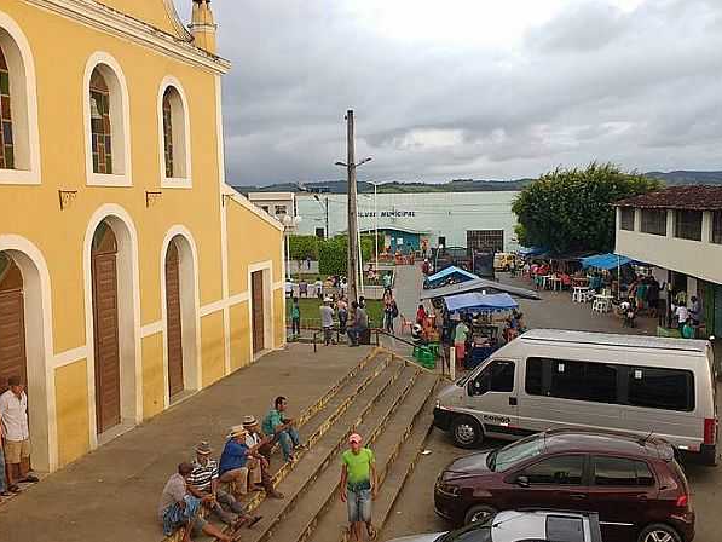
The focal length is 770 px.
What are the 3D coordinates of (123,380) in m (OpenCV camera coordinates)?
(-4.00, 1.85, 13.01)

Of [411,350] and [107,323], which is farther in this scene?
[411,350]

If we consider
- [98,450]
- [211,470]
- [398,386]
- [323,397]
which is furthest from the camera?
[398,386]

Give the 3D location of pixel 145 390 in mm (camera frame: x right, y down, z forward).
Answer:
(-3721, 2060, 13316)

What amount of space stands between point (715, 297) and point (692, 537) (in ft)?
57.4

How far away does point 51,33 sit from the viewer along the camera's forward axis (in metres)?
10.7

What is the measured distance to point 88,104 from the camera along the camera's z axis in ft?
38.3

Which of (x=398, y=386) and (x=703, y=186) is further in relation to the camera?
(x=703, y=186)

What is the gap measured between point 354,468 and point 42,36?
23.4 ft

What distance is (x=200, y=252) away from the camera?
51.1 feet

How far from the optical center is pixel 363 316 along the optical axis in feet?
69.0

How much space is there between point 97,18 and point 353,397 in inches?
328

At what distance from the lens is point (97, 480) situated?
10363 mm

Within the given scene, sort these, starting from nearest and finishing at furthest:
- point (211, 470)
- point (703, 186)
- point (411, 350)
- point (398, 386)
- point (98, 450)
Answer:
1. point (211, 470)
2. point (98, 450)
3. point (398, 386)
4. point (411, 350)
5. point (703, 186)

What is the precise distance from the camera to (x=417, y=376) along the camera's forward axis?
18820 millimetres

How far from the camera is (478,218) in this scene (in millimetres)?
71436

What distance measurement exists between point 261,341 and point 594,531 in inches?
529

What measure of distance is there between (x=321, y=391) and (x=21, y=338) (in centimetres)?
627

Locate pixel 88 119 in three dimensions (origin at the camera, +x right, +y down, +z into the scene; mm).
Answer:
(-4111, -2293, 11634)

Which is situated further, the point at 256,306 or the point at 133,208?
the point at 256,306

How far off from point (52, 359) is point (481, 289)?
52.3 ft

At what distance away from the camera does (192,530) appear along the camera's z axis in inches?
349

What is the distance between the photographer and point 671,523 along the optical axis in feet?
30.8
